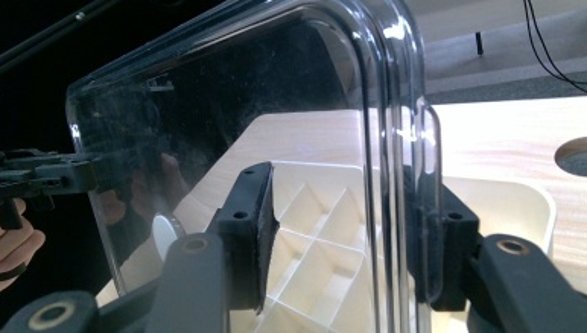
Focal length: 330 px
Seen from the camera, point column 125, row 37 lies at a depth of 123.2 cm.
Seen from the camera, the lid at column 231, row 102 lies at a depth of 14.3 cm.
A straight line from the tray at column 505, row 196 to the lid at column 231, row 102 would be 19.5 cm long.
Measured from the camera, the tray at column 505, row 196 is 22.1 cm away.
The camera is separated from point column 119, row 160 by 24.8 cm.
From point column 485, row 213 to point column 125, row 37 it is 134.9 cm.
